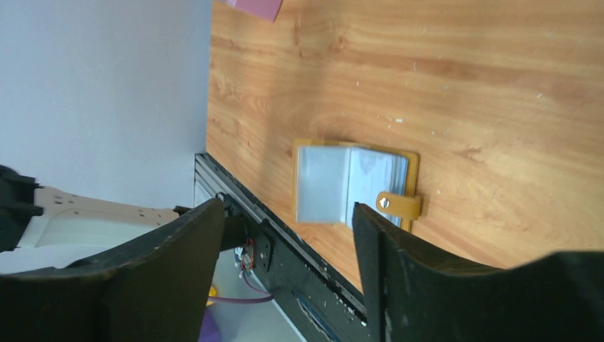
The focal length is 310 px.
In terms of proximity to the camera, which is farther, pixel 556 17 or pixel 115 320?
pixel 556 17

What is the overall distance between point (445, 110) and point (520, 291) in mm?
254

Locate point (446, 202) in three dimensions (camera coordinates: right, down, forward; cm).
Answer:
(13.3, 3.0, 27.3)

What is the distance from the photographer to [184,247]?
99 mm

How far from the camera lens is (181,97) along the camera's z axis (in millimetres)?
735

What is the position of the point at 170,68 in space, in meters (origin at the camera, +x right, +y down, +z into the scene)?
(-0.293, -0.229, 0.694)

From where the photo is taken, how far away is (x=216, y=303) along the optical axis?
81.3 centimetres

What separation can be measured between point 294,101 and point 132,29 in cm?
42.7

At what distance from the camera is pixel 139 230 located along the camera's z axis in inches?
17.17

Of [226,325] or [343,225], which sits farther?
[226,325]

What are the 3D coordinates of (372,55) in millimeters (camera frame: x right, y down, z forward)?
(78, -120, 324)

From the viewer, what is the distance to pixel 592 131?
0.19 m

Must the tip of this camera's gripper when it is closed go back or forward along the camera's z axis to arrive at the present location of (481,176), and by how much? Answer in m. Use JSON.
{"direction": "forward", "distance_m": 0.098}

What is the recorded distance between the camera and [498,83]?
0.23m

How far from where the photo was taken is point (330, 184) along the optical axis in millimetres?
363

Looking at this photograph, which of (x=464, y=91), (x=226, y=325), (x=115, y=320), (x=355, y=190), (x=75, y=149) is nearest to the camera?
(x=115, y=320)

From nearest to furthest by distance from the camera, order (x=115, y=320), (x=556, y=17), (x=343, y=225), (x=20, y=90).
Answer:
1. (x=115, y=320)
2. (x=556, y=17)
3. (x=343, y=225)
4. (x=20, y=90)

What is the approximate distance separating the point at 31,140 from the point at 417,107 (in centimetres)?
71.7

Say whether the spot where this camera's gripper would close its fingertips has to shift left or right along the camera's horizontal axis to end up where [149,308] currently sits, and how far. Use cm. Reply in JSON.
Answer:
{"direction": "left", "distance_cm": 3.2}

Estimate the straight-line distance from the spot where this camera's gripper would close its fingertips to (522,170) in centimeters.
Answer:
18.8

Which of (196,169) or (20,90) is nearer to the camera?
(20,90)

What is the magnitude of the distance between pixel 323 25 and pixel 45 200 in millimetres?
399

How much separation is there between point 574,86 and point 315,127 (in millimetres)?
264

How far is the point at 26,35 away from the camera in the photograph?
0.54 metres

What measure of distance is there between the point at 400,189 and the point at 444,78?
0.360 ft

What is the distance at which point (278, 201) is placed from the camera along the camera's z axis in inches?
19.94

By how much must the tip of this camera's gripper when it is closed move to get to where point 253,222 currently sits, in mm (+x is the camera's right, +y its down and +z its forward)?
(-78, 81, 420)
